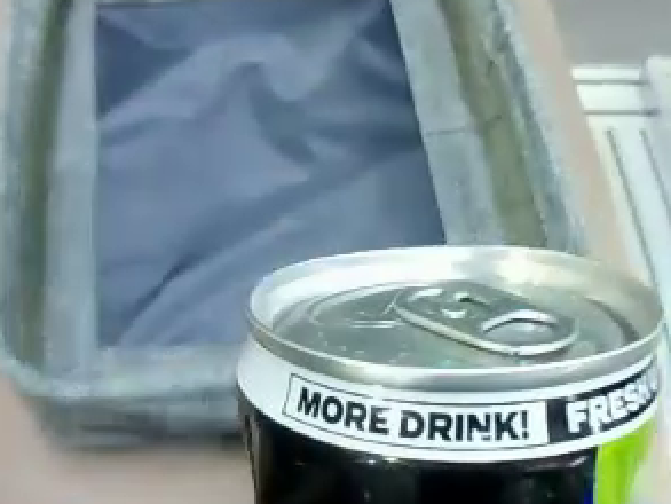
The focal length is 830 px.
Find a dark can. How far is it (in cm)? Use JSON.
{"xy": [450, 399], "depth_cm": 9.5}
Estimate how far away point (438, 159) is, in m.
0.390
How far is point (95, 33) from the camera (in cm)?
40.4
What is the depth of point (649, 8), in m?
1.504
